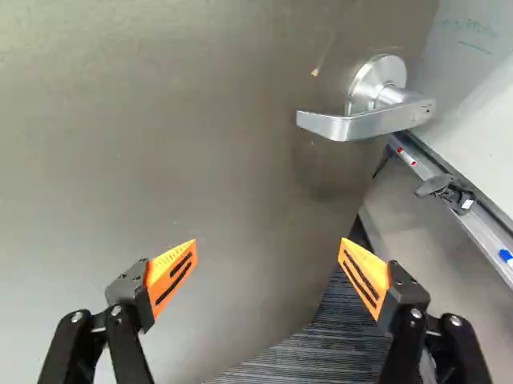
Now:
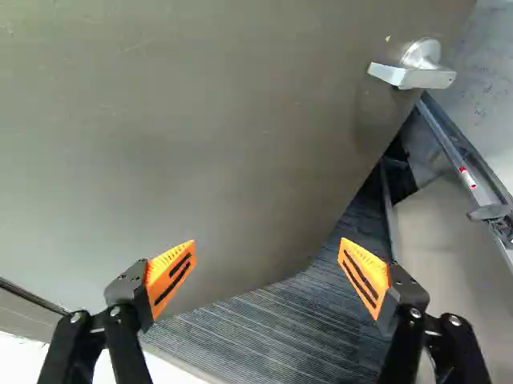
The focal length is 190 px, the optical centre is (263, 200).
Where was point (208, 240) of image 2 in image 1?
hidden
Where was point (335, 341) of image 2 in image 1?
[341, 354]
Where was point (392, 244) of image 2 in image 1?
[368, 234]
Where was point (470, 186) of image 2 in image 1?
[411, 163]
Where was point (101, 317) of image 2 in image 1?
on the gripper
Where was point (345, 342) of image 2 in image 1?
[352, 352]
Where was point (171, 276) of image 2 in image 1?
on the gripper
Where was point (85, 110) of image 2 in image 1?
out of view
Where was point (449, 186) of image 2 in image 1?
[398, 166]
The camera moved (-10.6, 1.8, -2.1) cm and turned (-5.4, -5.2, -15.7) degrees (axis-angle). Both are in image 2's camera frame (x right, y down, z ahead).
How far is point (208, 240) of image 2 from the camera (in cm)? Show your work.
Match in image 1: hidden, so can't triangulate
Depth ≈ 50.8 cm
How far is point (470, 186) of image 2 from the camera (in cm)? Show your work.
Match in image 1: (411, 163)
Lens distortion: too large to triangulate
Depth ≈ 65.6 cm
